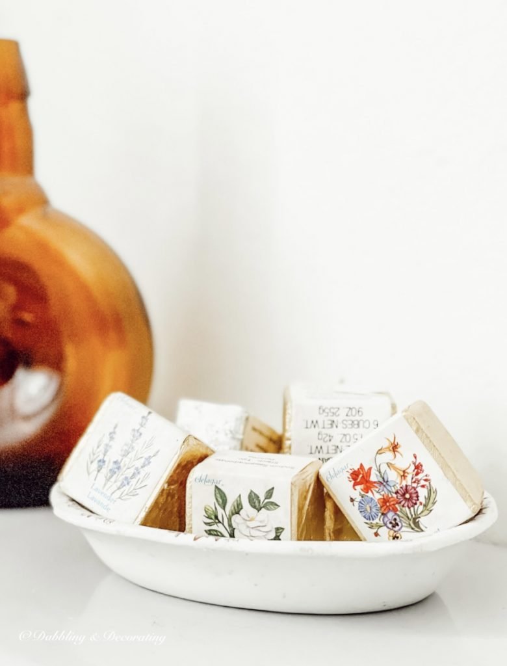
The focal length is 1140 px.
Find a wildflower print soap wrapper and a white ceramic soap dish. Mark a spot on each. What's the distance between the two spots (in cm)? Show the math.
Wildflower print soap wrapper: pixel (404, 479), depth ~ 37.1 cm
White ceramic soap dish: pixel (276, 563), depth ~ 35.6 cm
Gap across the image ~ 4.9 cm
Depth gap = 37.1 - 35.6 = 1.5 cm
Straight-line distance = sqrt(gap across the image**2 + depth gap**2) = sqrt(4.9**2 + 1.5**2) = 5.1 cm
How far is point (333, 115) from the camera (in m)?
0.509
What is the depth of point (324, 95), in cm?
51.3
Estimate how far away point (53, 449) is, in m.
0.487
